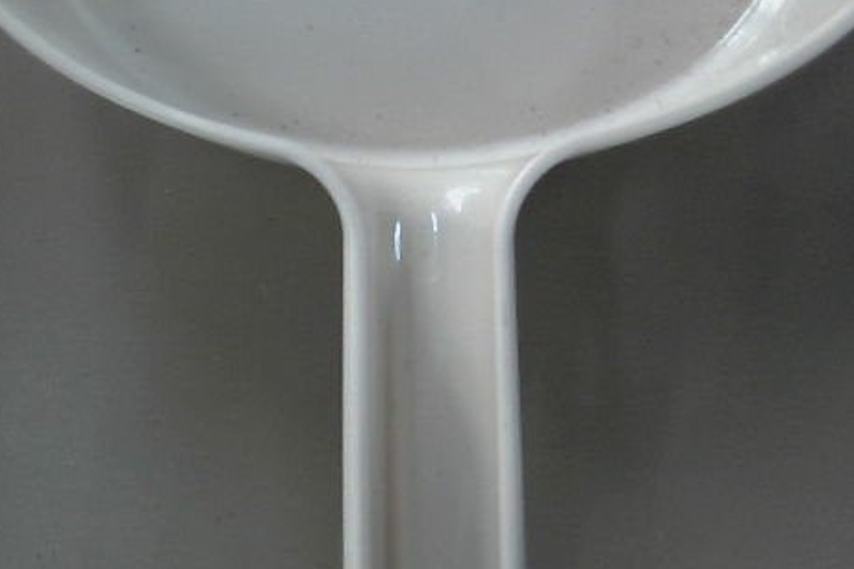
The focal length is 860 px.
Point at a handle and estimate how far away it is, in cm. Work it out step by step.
Location: (434, 490)
Edges: (345, 473), (519, 471)
Span in the image = √((519 − 345)² + (473 − 471)²) = 174 px
Real span ≈ 2.8 cm
Distance = focal length × real span ÷ span in the image = 860 × 2.8 ÷ 174 = 13.8 cm
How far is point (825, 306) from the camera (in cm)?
23.6
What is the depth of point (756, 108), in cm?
23.6
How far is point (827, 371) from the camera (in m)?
0.24
